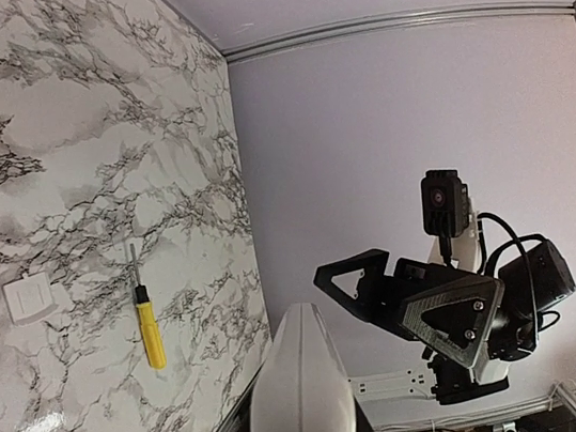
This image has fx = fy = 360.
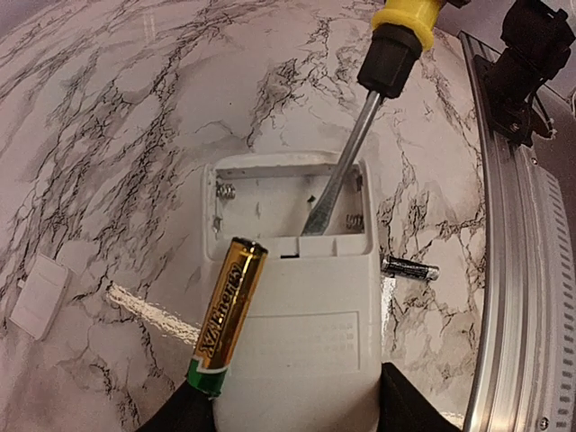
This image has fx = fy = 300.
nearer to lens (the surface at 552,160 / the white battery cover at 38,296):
white battery cover at 38,296
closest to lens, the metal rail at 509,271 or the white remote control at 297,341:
white remote control
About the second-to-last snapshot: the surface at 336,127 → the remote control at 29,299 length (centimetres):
71.3
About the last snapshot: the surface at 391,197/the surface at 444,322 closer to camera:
surface at 444,322
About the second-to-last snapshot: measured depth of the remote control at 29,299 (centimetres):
23.6
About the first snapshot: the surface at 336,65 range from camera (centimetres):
80.7
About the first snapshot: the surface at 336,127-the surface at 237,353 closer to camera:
surface at 237,353
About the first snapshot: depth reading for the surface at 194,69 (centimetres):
63.0
